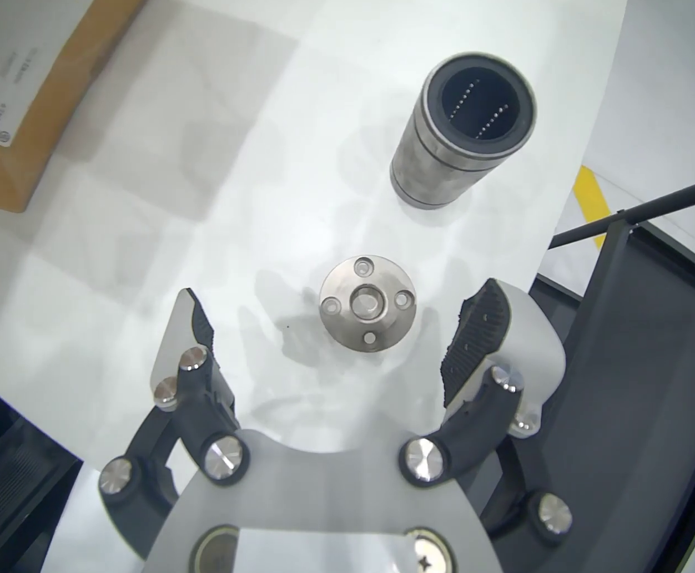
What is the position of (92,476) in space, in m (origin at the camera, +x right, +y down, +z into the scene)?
(-0.407, 0.305, 0.378)

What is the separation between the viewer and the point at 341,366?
17.6cm

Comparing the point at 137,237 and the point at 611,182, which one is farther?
the point at 611,182

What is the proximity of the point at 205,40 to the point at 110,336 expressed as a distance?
229mm

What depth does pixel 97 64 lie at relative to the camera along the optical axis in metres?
0.17

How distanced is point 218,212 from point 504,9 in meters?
0.27

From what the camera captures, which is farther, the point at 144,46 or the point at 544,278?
the point at 544,278

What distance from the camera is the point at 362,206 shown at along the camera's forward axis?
0.18 m

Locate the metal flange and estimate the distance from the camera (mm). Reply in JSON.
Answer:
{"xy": [367, 312], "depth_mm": 158}

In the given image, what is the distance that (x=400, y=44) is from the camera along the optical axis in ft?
0.60

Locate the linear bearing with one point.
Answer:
(461, 132)

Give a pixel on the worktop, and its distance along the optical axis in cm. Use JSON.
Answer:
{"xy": [157, 216], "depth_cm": 17.4}

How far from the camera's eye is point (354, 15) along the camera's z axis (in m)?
0.18

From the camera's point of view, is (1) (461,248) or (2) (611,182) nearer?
(1) (461,248)

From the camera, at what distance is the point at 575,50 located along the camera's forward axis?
18.8 cm

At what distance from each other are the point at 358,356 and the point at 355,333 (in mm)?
30

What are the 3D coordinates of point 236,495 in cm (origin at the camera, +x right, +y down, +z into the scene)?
(-2.4, 4.5, 5.4)

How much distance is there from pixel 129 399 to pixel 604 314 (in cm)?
58.8

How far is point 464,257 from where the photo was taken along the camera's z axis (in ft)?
0.59

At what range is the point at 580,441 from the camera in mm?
386
